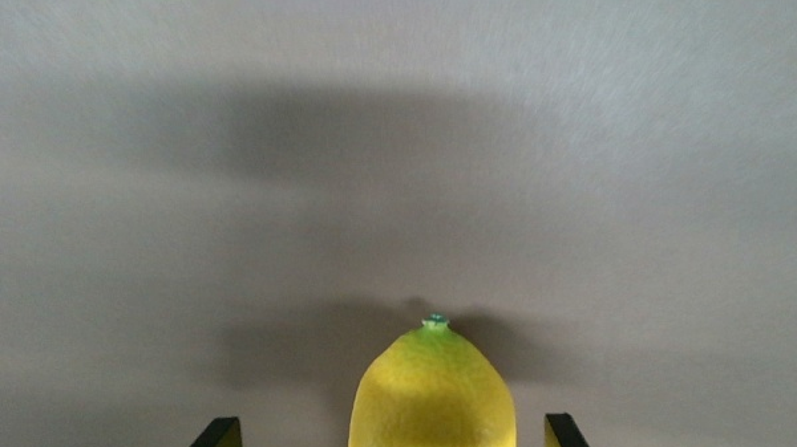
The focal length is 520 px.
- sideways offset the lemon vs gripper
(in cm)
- 1.2 centimeters to the right
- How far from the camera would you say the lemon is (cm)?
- 15.0 centimeters
